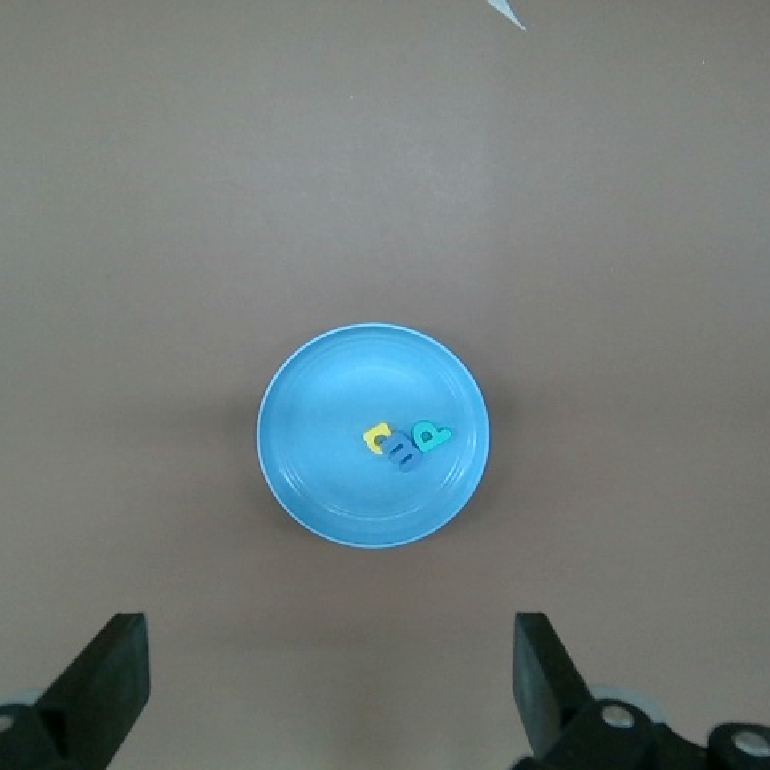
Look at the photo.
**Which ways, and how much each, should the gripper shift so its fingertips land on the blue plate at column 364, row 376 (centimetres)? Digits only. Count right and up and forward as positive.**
0.3, 4.3, 37.9

